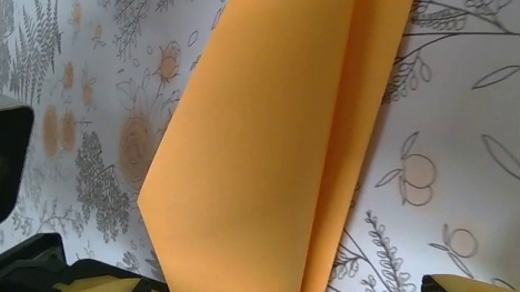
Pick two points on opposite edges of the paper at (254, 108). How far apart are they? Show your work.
Actual span ≈ 5.2 cm
Edges: (187, 88), (367, 143)
Span in the image = √((367 - 187)² + (143 - 88)²) = 188 px
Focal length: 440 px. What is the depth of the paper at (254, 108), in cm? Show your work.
Depth = focal length · actual span / span in the image = 440 · 5.2 / 188 = 12.2 cm
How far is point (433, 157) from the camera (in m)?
0.110
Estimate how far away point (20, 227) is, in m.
0.397
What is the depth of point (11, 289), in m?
0.140
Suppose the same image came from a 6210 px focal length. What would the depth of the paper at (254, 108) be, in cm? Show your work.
Depth = focal length · actual span / span in the image = 6210 · 5.2 / 188 = 171.8 cm
